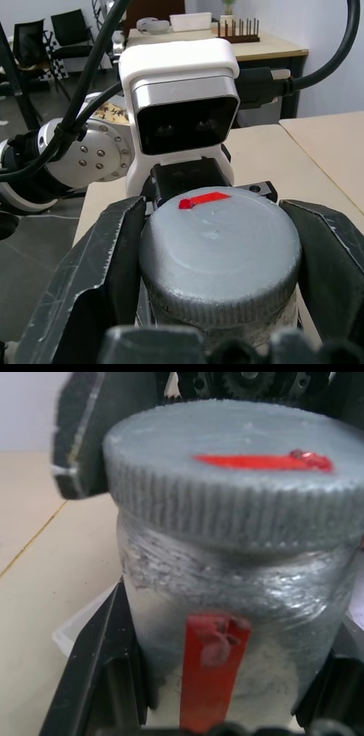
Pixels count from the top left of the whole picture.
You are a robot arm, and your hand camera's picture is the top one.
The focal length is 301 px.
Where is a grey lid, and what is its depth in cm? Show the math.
Position in the image: (220, 247)
Edges: (140, 257), (300, 257)
Size in pixels = 300 − 140 = 160 px
Physical size ≈ 4.3 cm
Depth = focal length × physical size ÷ size in pixels = 301 × 4.3 ÷ 160 = 8.1 cm
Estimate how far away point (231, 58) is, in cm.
11.6
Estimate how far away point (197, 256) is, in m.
0.079
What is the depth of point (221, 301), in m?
0.069
